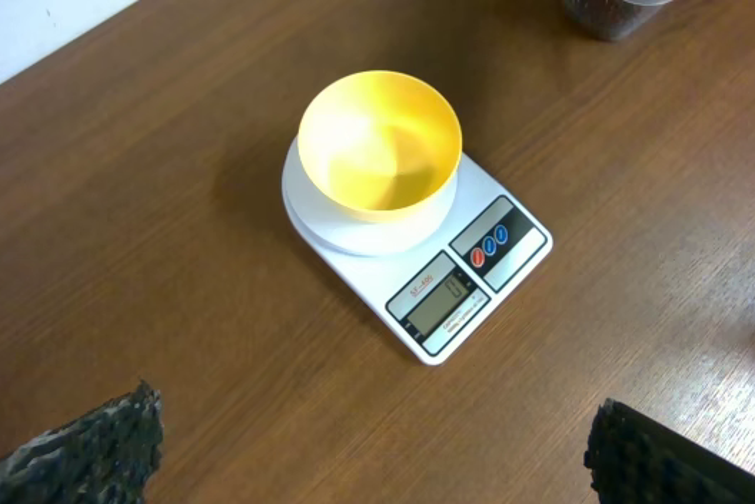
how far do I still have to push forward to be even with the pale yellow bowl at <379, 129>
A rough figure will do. 33 centimetres or so.
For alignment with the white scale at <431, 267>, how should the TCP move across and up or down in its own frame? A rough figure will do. To center the white scale at <431, 267> on the tool axis, the gripper moves 4 centimetres to the right and 10 centimetres down.
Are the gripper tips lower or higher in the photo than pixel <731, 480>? In the photo, the gripper tips appear higher than pixel <731, 480>.
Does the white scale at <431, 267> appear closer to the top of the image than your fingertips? Yes.
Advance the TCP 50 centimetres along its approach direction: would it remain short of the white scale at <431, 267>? no
